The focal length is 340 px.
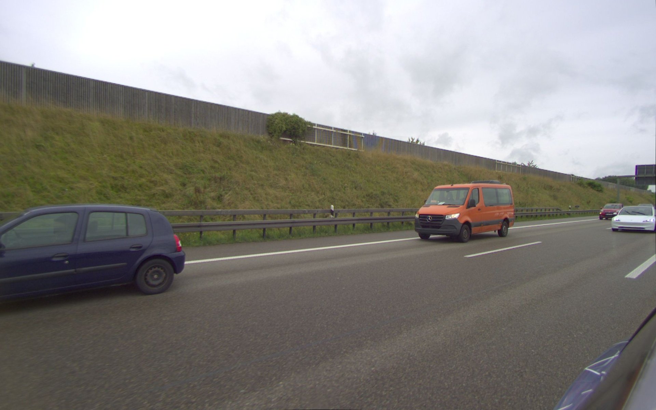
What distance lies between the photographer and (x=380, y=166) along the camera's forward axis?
105 feet

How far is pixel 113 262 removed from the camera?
5.06m

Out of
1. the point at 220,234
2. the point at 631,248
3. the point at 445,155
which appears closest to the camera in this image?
the point at 631,248

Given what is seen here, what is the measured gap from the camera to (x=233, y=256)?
9.17 m

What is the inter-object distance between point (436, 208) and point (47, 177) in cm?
1641

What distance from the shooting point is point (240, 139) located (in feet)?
81.5

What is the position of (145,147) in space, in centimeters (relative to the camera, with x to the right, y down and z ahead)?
(-1018, -295, 1942)

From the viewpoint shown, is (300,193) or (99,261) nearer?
(99,261)

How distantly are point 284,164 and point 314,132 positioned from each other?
7.42 metres

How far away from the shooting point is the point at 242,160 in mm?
22430

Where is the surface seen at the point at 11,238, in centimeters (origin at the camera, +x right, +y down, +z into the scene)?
(-440, 51, 479)

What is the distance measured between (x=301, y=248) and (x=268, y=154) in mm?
15082

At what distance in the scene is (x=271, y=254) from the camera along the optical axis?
9570 millimetres

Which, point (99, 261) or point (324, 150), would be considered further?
point (324, 150)

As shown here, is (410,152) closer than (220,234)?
No

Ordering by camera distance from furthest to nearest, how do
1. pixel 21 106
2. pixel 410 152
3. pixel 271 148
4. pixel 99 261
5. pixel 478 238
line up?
1. pixel 410 152
2. pixel 271 148
3. pixel 21 106
4. pixel 478 238
5. pixel 99 261

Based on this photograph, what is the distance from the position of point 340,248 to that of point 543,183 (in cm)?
5914

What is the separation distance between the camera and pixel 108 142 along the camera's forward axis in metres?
18.3

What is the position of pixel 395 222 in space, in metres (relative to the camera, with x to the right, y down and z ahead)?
(4.96, 1.41, 23.34)

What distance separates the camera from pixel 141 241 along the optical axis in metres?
5.33

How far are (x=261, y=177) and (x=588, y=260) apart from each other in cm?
1713

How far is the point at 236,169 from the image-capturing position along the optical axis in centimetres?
2151

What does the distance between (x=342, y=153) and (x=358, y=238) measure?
57.7 ft
